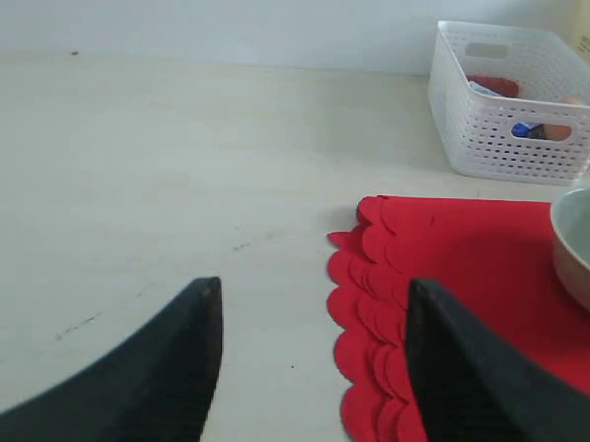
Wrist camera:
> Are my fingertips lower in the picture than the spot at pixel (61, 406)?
No
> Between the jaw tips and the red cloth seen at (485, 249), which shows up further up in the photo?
The red cloth seen at (485, 249)
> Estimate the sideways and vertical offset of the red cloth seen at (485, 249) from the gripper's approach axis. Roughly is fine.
Right 14 cm; down 11 cm
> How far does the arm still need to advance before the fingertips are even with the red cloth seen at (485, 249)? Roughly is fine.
25 cm
